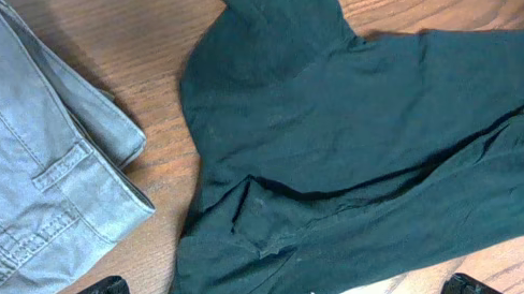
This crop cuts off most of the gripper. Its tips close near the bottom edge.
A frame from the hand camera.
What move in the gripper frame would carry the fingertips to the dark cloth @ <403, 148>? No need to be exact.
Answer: 5 inches to the right / 3 inches down / 10 inches forward.
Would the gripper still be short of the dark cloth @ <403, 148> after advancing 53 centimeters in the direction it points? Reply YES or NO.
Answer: NO.
